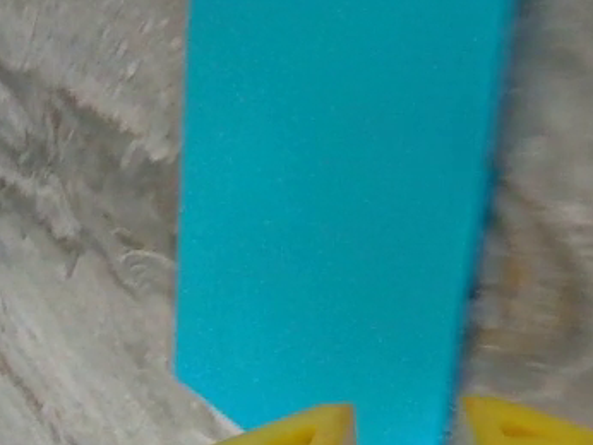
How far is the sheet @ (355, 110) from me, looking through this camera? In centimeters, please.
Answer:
15.6 centimeters.
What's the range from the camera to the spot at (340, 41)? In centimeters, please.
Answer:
15.6 centimeters.
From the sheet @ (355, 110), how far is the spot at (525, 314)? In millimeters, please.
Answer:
60 millimeters.
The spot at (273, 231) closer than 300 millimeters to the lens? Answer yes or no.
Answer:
Yes.
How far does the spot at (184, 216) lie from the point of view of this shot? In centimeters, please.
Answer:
20.8 centimeters.
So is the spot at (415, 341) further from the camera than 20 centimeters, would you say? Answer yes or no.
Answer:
No.
